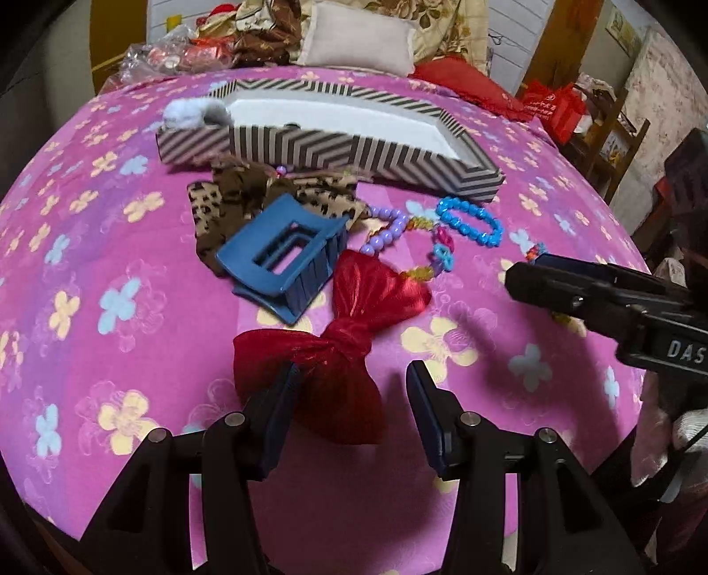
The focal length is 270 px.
the spot at pixel (294, 520) camera range = 9.3 cm
lens-to-spot at pixel (282, 143) distance = 18.9 cm
the spot at pixel (527, 418) distance to camera = 13.9 cm
